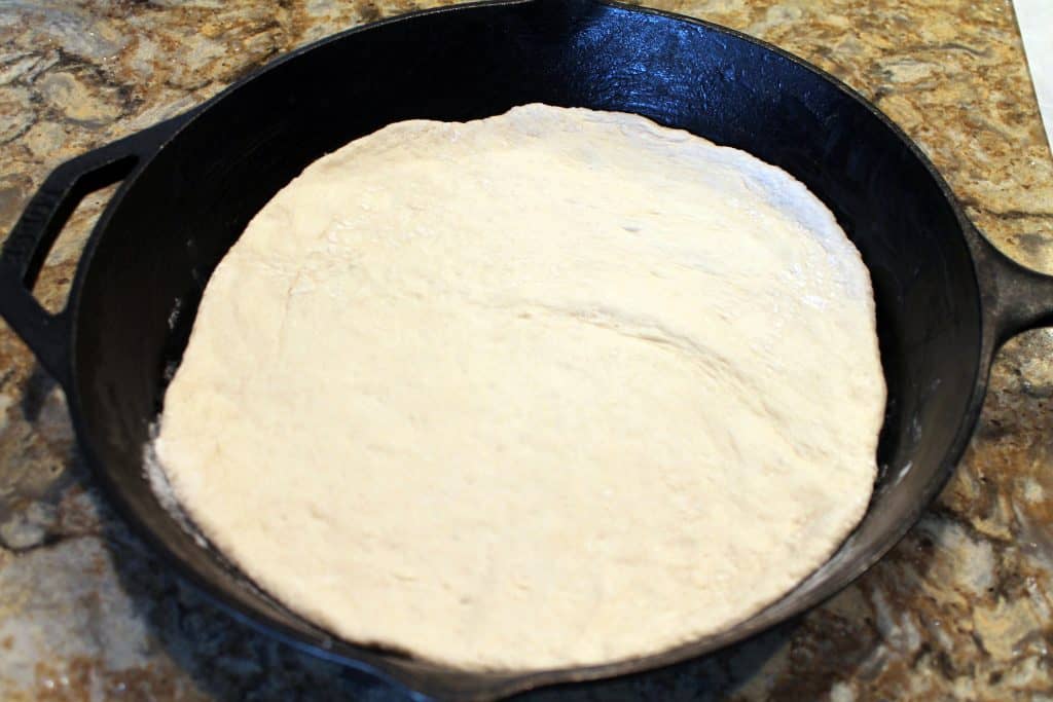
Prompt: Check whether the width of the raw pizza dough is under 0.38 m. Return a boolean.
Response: True

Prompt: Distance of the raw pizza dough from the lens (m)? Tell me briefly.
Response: 0.465 m from the camera.

